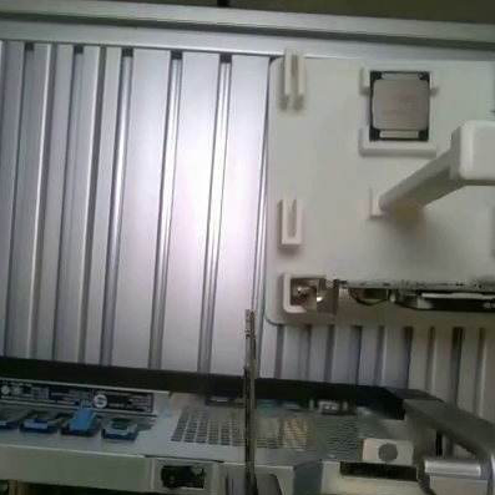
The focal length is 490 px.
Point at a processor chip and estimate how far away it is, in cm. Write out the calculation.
Location: (398, 94)
Edges: (399, 72), (399, 140)
Size in the image = 140 − 72 = 68 px
Physical size ≈ 5.2 cm
Depth = focal length × physical size ÷ size in the image = 490 × 5.2 ÷ 68 = 37.5 cm
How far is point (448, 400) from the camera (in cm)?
38.7
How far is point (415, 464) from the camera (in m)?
0.237
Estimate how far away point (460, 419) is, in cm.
27.4
